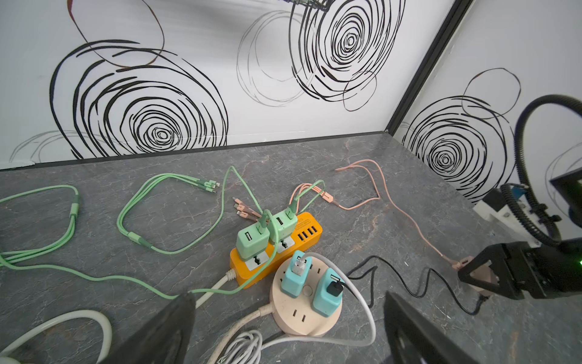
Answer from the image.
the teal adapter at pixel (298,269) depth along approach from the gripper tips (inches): 4.6
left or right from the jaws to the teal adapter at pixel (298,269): right
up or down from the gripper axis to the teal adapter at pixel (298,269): down
